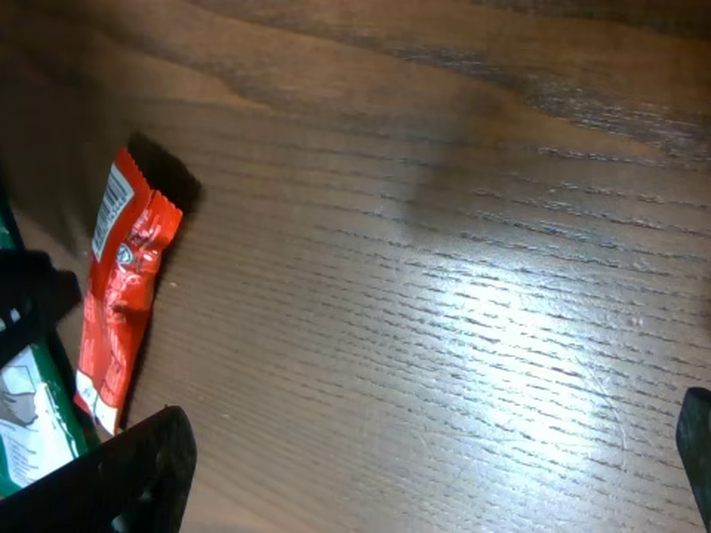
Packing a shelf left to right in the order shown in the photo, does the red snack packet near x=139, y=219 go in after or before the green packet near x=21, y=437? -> after
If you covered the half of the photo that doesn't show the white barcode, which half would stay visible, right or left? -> left
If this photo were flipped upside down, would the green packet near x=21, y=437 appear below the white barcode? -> no
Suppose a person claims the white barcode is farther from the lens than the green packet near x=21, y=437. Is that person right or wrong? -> wrong
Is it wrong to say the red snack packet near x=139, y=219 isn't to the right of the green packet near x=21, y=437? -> yes
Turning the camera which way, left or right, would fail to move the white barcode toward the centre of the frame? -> right
